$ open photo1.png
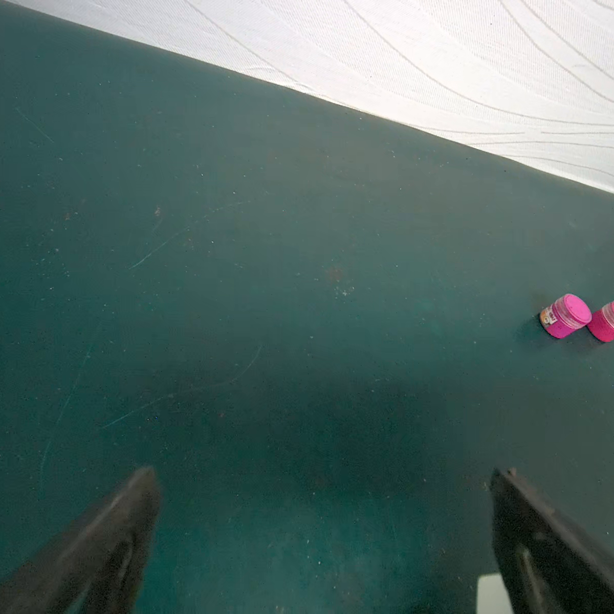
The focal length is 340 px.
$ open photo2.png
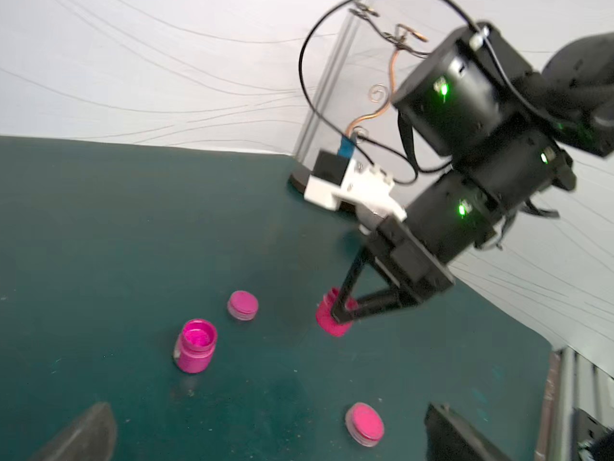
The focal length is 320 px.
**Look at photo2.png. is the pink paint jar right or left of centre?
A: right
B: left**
B

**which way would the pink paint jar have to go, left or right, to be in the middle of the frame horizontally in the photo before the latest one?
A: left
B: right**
A

